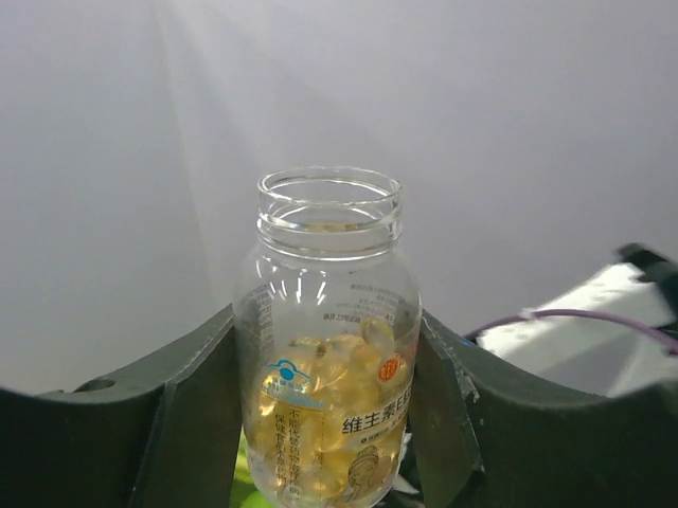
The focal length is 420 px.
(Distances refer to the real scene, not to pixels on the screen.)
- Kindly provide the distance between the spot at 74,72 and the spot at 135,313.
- 43.5 cm
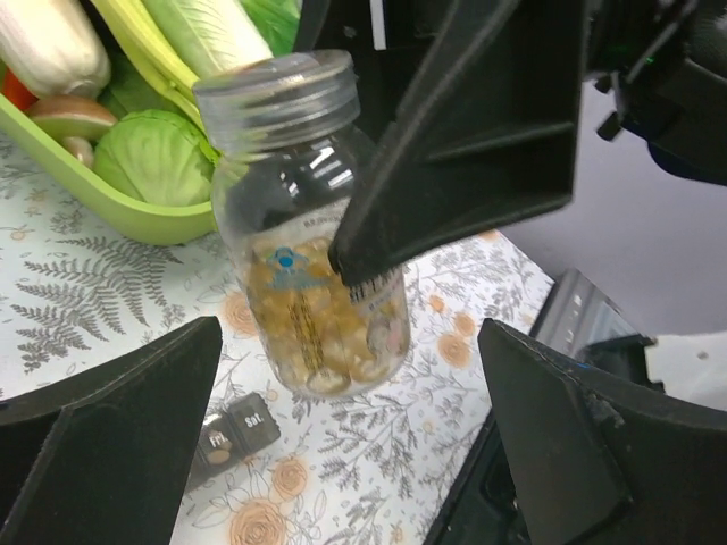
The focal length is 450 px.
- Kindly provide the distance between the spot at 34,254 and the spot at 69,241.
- 2.7 cm
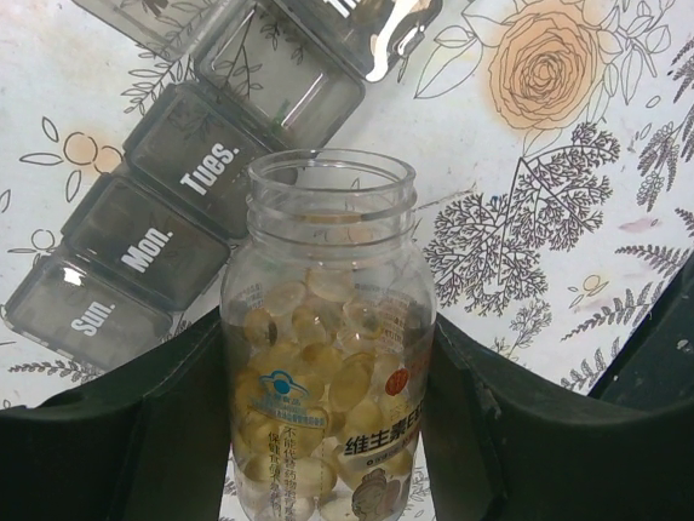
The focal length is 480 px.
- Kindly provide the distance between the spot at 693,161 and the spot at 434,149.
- 10.7 cm
